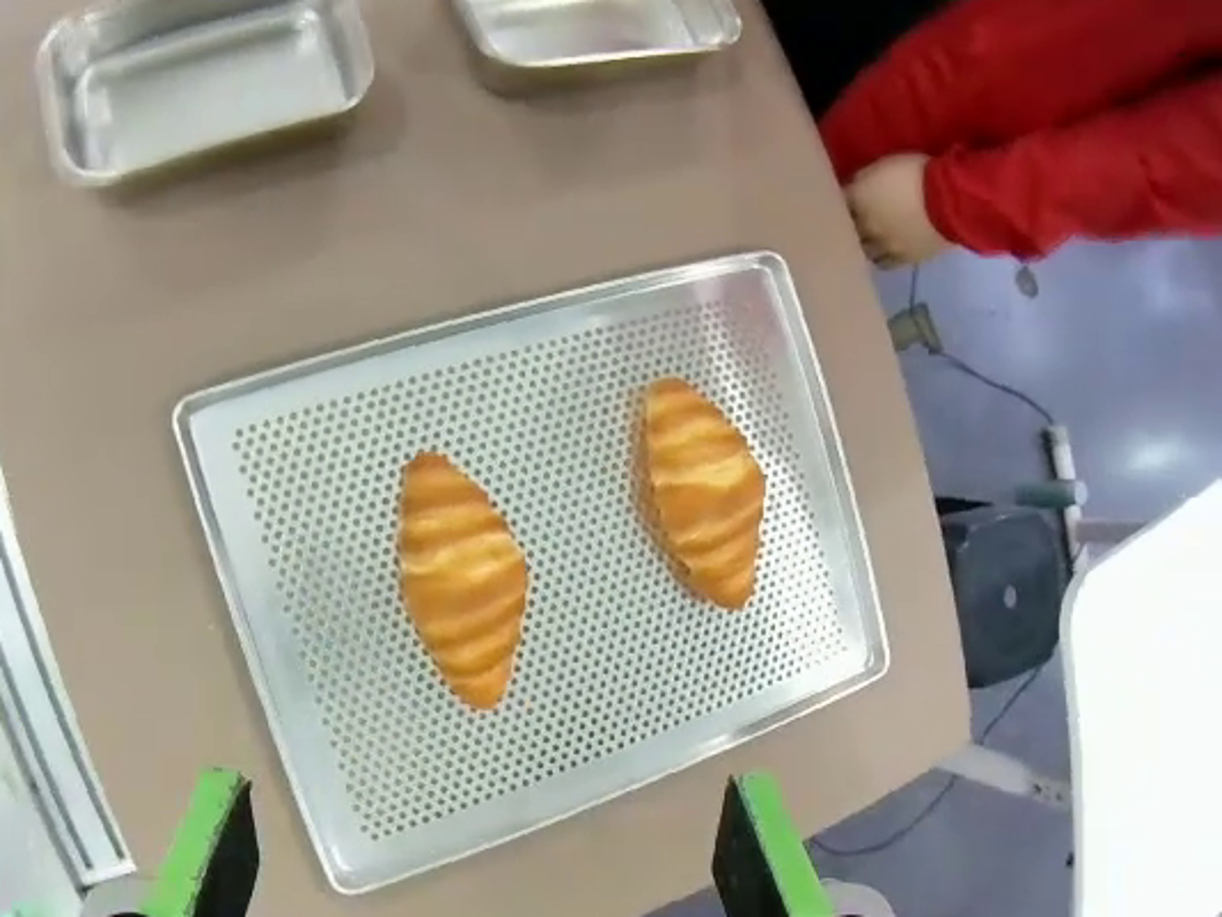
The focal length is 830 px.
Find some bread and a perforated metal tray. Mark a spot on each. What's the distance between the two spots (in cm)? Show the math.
Bread: pixel (466, 574), depth ≈ 44.1 cm
Perforated metal tray: pixel (638, 682), depth ≈ 51.3 cm
Offset across the image ≈ 12.7 cm
Depth offset = 51.3 − 44.1 = 7.2 cm
Straight-line distance = √(offset across the image² + depth offset²) = √(12.7² + 7.2²) = 14.6 cm
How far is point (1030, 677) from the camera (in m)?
1.709
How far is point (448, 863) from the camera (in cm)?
47.8
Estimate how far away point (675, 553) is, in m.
0.511
